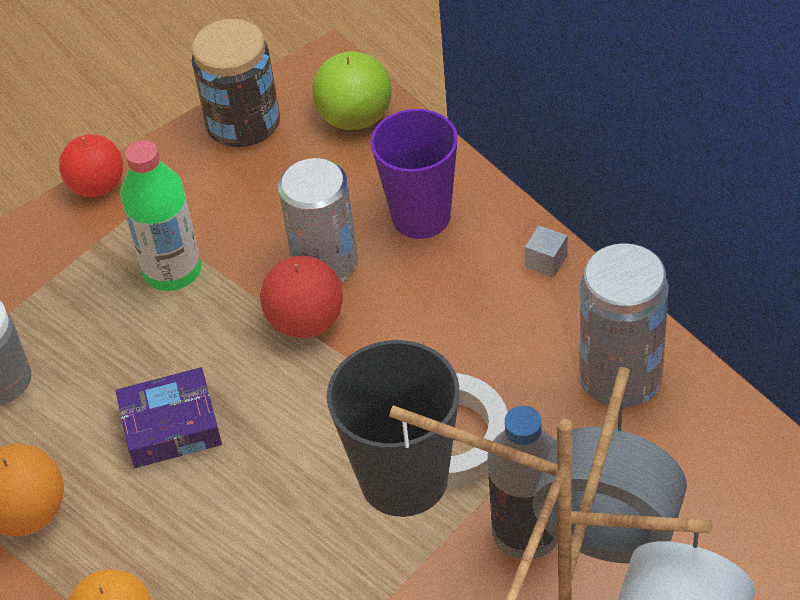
From the camera, how far is the bottle located at (518, 484)? In meters, please.
1.47
I want to know how far the cup located at (367, 412) is from the camera. In meters, please.
1.24
I'm trying to figure out if point (6, 30) or the can located at (319, 214) is closer to the camera. Which?
can located at (319, 214)
How much more distant than point (400, 161) is point (189, 103)? In meters, please.
1.44
i need the depth for the box located at (168, 417)
In meters, please.
1.65
What's the range from the camera to point (241, 560)? In meters, please.
1.58
Please report the distance between the lens and point (573, 462). In meters, please.
1.30
